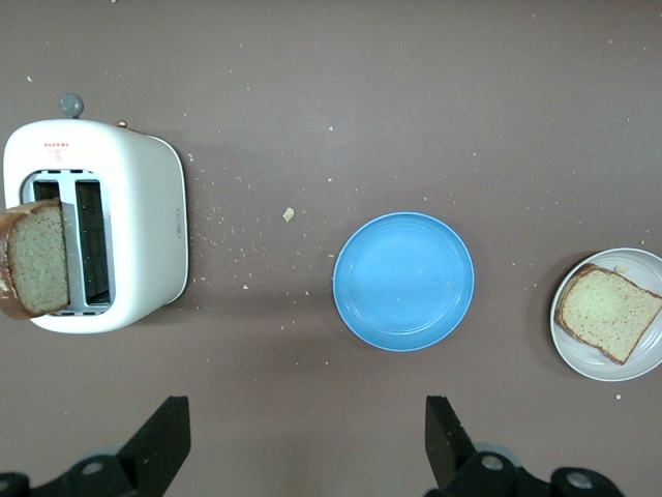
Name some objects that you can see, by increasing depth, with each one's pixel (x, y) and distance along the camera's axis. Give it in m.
- bread slice: [33, 268], 0.365 m
- white toaster: [121, 191], 0.402 m
- bread slice: [607, 312], 0.576 m
- blue plate: [402, 282], 0.579 m
- white plate: [642, 267], 0.585 m

